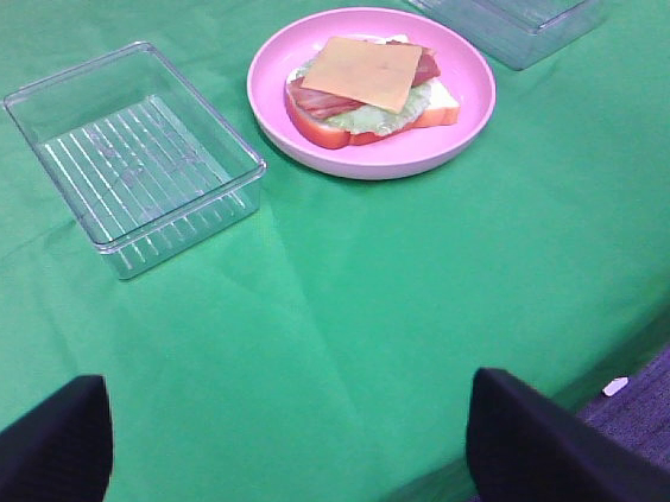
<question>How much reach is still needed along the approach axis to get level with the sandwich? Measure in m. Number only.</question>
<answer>0.407</answer>
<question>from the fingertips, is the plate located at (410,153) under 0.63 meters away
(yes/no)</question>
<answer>Yes</answer>
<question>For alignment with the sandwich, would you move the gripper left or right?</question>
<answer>right</answer>
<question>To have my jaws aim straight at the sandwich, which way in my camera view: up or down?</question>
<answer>up</answer>
